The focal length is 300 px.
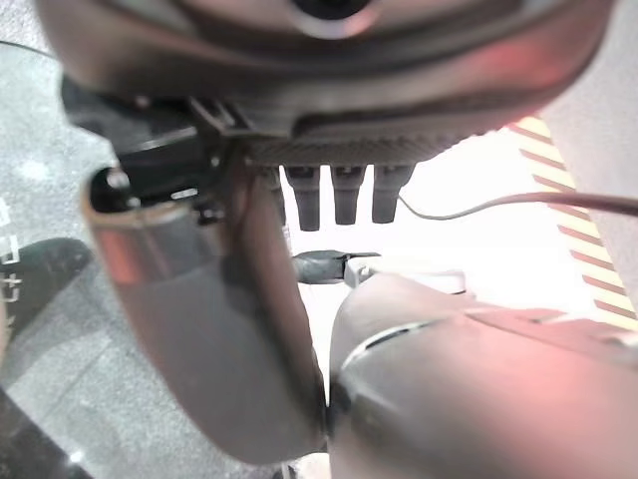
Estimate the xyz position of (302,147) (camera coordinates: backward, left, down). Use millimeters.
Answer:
(-66, 3, -22)

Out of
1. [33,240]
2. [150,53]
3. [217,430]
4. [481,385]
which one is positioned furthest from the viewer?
[33,240]

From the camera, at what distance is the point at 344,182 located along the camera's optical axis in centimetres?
13.5

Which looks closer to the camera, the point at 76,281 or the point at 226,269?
the point at 226,269

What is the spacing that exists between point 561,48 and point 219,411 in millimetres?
104

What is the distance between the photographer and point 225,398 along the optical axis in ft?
0.260

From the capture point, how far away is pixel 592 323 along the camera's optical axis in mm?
76

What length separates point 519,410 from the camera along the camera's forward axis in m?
0.056

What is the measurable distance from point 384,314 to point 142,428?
665 millimetres

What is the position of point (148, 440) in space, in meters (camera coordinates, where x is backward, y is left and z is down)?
(-0.562, 0.314, 0.363)

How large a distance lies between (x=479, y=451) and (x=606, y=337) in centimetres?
4.5

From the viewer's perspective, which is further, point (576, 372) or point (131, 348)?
point (131, 348)

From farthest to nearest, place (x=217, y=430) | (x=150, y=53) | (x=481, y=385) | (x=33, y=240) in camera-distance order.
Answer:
(x=33, y=240) → (x=217, y=430) → (x=481, y=385) → (x=150, y=53)

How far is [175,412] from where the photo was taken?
0.572m

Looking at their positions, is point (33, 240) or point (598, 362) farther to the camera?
point (33, 240)

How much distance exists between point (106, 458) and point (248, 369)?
70.3cm

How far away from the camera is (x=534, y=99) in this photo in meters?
0.051

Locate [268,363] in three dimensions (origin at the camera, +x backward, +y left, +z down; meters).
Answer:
(-0.078, 0.012, 0.030)

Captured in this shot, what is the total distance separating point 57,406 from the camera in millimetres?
559

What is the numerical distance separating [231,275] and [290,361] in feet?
0.112

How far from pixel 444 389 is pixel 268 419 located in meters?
0.051

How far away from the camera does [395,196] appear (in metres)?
0.141

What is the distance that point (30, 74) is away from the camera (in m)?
0.554
